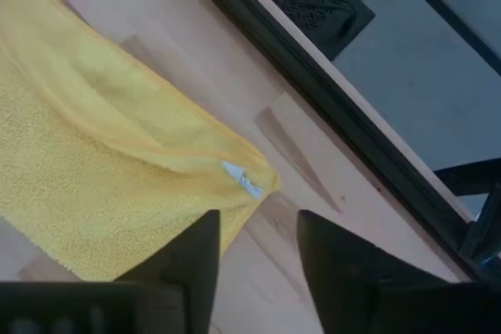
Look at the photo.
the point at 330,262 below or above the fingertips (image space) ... Below.
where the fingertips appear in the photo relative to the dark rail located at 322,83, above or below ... Below.
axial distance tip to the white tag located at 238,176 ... 11 cm.
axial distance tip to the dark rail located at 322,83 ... 16 cm.
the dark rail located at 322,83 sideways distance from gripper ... 6 cm to the right.
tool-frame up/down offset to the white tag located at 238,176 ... 3 cm down.
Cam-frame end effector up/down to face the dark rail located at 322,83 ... Up.
